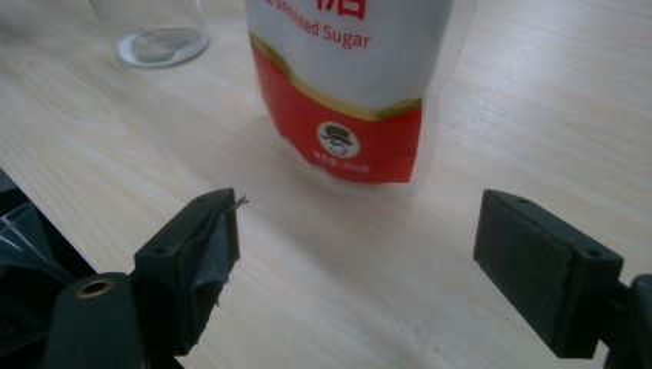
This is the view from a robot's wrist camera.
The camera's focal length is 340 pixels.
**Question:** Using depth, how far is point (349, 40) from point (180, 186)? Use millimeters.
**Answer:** Roughly 134 millimeters

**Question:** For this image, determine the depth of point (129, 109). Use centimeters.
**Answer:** Roughly 24.5 centimeters

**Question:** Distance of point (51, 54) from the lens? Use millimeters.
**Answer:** Roughly 300 millimeters

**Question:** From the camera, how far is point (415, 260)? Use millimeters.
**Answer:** Roughly 165 millimeters

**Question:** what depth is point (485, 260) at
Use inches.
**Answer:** Roughly 3.7 inches

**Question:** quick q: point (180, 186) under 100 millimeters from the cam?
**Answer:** No

